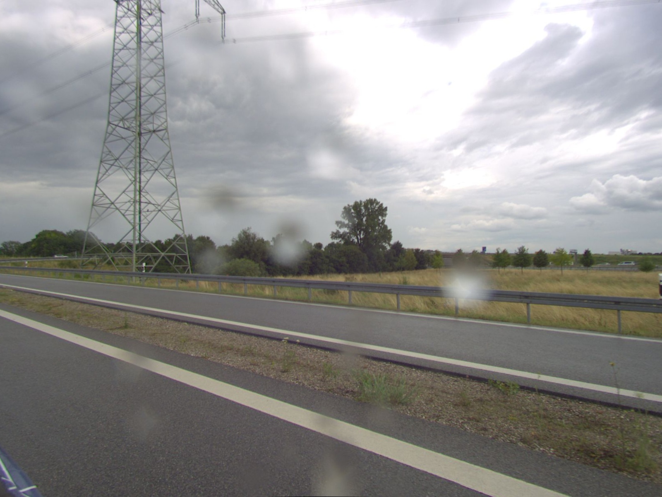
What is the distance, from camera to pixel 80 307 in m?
12.4

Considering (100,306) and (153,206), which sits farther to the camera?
(153,206)

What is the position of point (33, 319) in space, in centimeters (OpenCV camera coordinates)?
(-718, 166, 979)

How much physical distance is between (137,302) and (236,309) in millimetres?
4249

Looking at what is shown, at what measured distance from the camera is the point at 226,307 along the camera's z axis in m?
13.1

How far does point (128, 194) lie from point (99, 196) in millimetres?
5075

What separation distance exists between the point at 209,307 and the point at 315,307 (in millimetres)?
3382

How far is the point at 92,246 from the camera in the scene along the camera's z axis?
5280 centimetres

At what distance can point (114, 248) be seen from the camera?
168 ft

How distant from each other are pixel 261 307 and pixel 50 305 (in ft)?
21.9

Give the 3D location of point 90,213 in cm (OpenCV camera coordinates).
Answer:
(-3190, -455, 5398)

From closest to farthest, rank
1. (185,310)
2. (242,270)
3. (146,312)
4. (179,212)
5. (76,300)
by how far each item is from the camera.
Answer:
(146,312), (185,310), (76,300), (179,212), (242,270)

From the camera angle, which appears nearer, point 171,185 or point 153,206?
point 153,206

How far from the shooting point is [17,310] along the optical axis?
11362 millimetres

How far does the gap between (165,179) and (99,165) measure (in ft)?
27.7

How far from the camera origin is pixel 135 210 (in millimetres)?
51041

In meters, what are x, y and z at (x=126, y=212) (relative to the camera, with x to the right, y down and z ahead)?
(-25.72, -4.38, 51.36)

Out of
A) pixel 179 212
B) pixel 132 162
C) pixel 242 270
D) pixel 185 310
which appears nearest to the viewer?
pixel 185 310

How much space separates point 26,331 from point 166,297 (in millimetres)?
8584

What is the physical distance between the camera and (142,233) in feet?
202

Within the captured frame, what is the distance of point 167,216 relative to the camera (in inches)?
2205

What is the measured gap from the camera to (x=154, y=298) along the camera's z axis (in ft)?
52.6

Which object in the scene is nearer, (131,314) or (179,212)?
(131,314)
